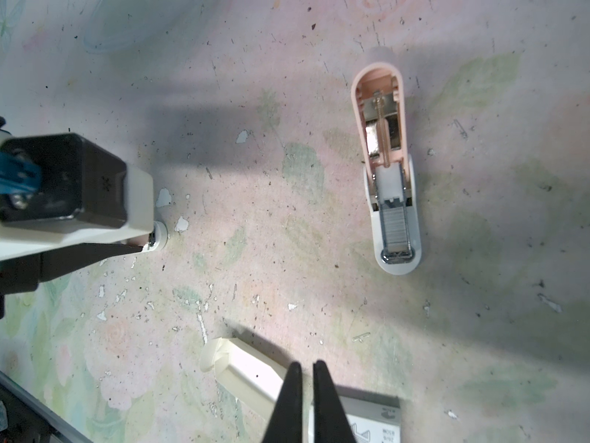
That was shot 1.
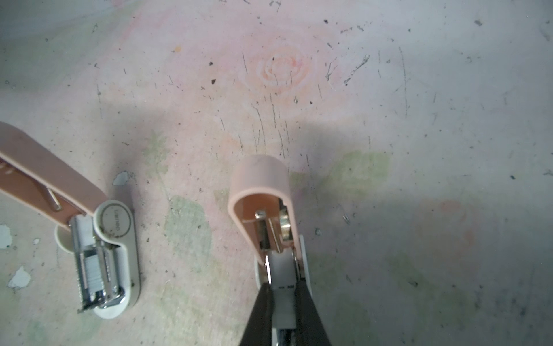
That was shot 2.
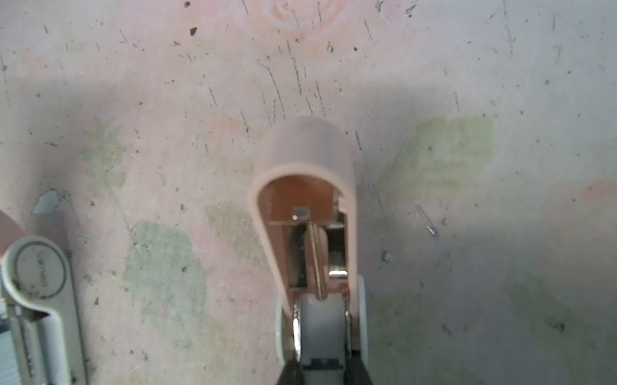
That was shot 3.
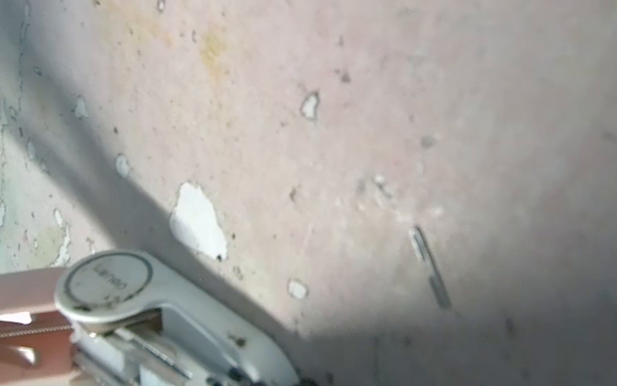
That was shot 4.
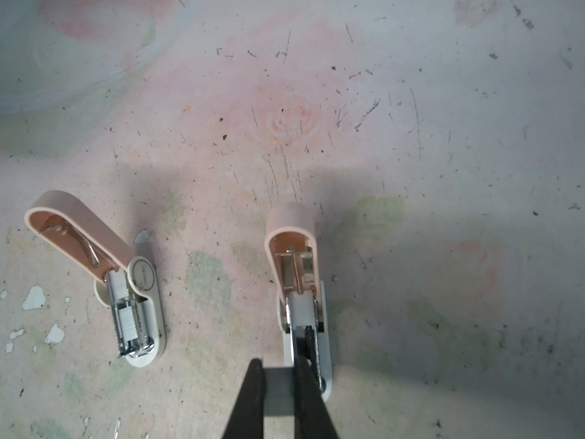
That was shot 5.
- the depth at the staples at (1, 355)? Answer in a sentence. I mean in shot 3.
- The staples at (1, 355) sit about 118 mm away.
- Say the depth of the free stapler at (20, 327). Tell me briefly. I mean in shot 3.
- Roughly 119 mm from the viewpoint.
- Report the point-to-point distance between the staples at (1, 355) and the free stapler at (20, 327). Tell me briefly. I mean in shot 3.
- 10 mm or so.
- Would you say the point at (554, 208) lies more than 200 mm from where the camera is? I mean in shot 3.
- No.
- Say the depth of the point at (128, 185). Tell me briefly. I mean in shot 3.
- 143 mm, roughly.
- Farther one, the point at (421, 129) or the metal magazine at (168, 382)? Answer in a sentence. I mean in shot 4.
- That would be the metal magazine at (168, 382).
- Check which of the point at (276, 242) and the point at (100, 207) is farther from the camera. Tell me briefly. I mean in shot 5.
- the point at (100, 207)
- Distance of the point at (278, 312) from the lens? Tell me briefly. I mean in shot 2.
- Approximately 83 mm.
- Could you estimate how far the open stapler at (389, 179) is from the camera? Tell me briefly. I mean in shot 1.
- Estimated at 144 mm.
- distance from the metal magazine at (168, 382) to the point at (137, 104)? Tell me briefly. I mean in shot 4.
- Just about 59 mm.
